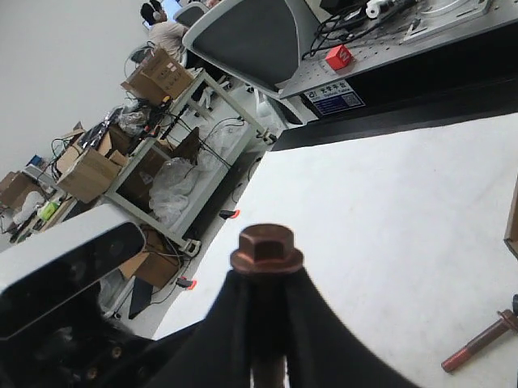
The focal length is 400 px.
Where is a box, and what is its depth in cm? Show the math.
Position in the image: (92, 173)
Edge pixels: (74, 196), (103, 156)
Span in the image = sqrt((103 - 74)^2 + (196 - 156)^2) = 49 px
True span: about 20.5 cm
Depth = focal length * true span / span in the image = 400 * 20.5 / 49 = 167.3 cm
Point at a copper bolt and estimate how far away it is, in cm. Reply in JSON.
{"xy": [472, 347], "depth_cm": 32.8}
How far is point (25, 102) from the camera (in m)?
2.79
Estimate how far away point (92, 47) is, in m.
2.91
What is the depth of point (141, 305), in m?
2.10
